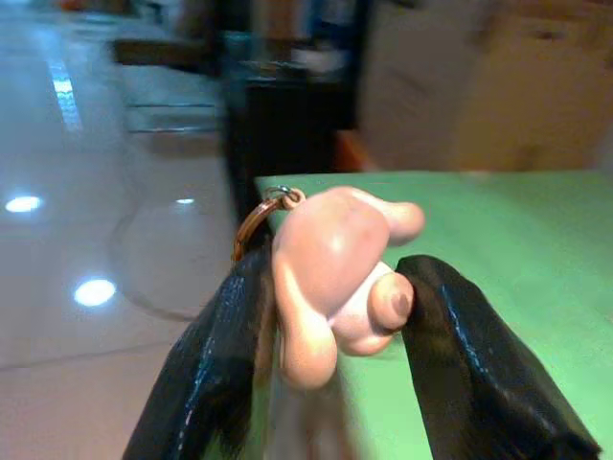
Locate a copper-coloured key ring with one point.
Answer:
(260, 217)

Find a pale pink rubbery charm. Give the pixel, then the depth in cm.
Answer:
[335, 279], 8.3 cm

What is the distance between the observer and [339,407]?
0.953 ft

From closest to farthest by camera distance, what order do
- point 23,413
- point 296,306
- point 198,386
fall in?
point 198,386, point 296,306, point 23,413

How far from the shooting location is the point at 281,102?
85.7 centimetres

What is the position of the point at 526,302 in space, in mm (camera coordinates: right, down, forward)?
(224, 73, 398)

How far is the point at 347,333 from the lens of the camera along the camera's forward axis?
0.282 ft

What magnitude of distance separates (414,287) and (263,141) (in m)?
0.851

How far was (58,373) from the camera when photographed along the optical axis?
830 millimetres

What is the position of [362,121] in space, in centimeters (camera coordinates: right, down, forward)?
(12.2, -24.7, 87.1)

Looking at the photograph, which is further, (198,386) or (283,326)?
(283,326)

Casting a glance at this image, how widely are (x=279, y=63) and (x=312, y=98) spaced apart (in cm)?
13.5

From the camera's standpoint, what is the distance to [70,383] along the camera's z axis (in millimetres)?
818

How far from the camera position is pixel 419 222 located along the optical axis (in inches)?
3.87

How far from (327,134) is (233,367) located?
3.007 ft

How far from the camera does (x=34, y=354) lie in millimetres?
851

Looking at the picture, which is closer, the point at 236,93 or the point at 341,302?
the point at 341,302

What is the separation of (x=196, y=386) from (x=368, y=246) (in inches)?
1.81

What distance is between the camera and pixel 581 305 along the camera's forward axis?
16.00 inches
